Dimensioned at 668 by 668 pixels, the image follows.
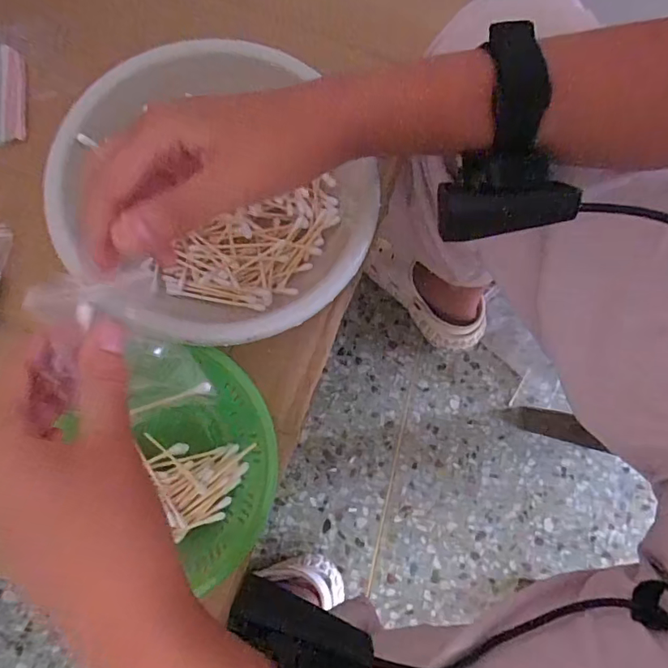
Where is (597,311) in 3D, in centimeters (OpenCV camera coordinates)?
(18.7, -1.6, 35.2)

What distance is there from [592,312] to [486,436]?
445 mm

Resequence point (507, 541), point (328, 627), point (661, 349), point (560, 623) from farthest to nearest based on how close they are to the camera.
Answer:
point (507, 541), point (661, 349), point (560, 623), point (328, 627)

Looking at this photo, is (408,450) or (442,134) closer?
(442,134)

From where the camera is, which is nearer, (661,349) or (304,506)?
(661,349)

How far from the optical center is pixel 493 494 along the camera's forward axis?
0.740 meters

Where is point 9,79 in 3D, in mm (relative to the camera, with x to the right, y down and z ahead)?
(-246, -193, 375)

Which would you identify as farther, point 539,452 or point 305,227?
point 539,452

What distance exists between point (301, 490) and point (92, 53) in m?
0.617

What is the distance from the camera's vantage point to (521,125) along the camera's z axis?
245 millimetres

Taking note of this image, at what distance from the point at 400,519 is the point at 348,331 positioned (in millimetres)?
296

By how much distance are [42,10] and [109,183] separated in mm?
427

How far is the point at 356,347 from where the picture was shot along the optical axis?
31.41 inches

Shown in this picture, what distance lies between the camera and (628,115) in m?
0.257

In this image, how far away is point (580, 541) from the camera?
0.724 meters

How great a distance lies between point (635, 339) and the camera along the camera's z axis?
0.349 meters

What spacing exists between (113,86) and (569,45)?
0.865 feet

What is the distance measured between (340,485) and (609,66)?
2.074ft

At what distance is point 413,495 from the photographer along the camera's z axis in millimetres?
743

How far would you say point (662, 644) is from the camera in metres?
0.300

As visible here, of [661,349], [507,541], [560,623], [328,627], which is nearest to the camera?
[328,627]

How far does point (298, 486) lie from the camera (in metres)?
0.746

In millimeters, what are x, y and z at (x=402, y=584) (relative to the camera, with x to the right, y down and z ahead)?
(98, 361, 710)
